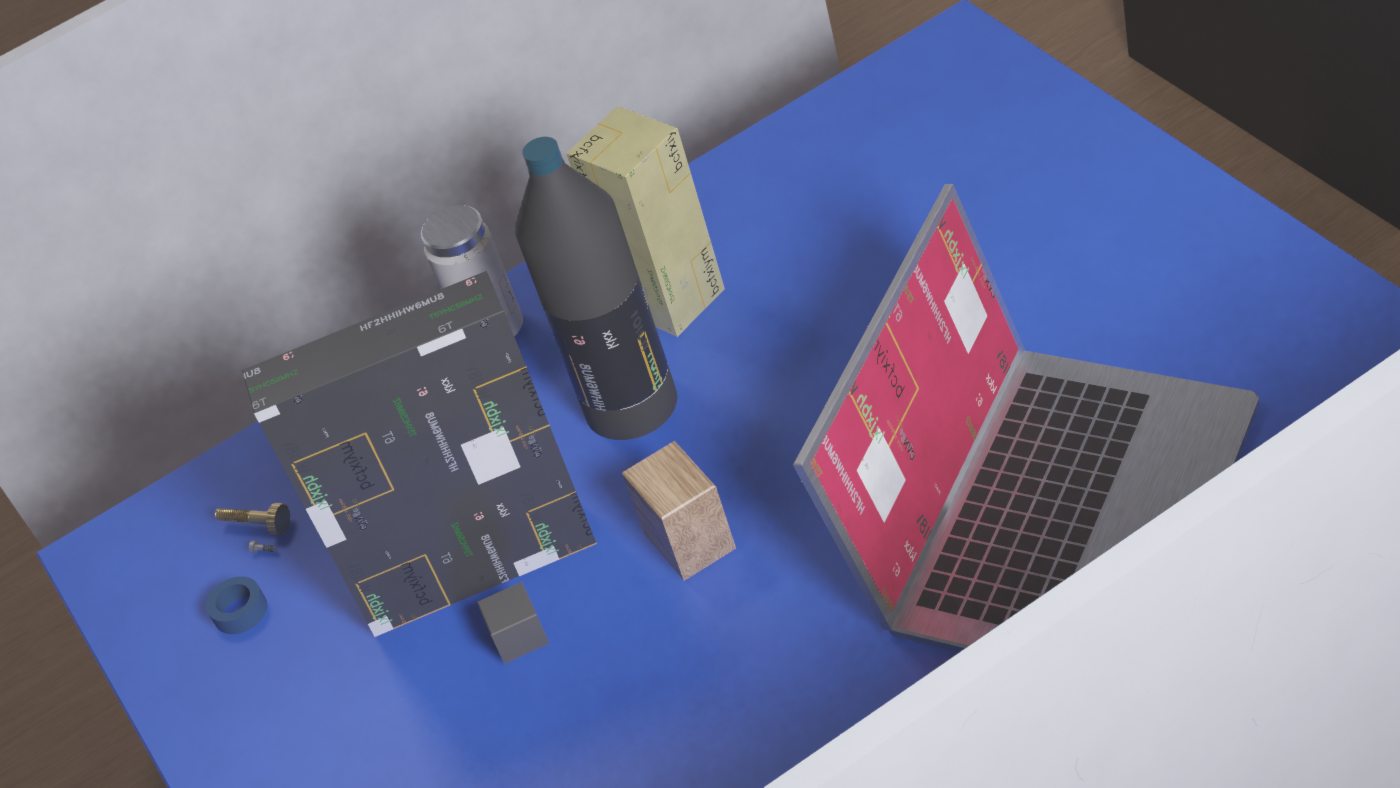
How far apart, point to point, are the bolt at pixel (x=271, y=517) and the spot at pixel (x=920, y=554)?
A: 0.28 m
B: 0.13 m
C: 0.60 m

C

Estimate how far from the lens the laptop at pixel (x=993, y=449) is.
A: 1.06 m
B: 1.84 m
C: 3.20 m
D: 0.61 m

B

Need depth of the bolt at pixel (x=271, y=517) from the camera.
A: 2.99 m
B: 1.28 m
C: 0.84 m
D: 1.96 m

D

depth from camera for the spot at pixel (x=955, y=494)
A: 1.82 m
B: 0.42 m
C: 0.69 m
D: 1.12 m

A

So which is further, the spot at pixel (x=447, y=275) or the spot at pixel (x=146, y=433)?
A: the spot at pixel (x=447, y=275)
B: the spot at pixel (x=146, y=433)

B

